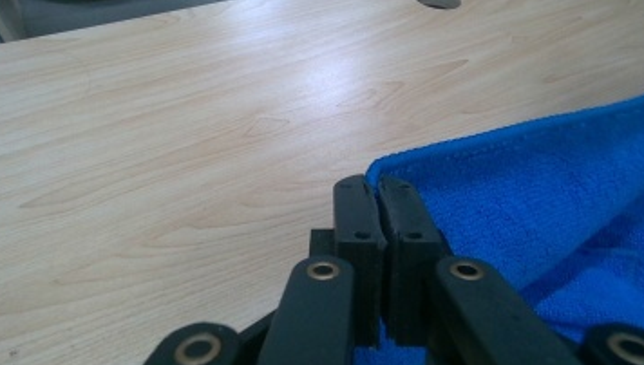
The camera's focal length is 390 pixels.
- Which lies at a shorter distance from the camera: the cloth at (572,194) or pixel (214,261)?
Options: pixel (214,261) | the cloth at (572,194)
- the cloth at (572,194)
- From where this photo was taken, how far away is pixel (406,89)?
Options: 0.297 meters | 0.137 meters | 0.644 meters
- 0.297 meters
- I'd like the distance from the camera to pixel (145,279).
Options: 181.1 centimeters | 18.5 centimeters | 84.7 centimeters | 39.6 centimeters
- 18.5 centimeters
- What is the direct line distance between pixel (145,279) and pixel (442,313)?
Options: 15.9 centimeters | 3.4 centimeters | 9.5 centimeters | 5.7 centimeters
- 15.9 centimeters
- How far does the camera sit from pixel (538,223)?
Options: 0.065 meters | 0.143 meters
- 0.143 meters
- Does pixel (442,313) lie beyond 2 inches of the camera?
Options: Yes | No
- Yes
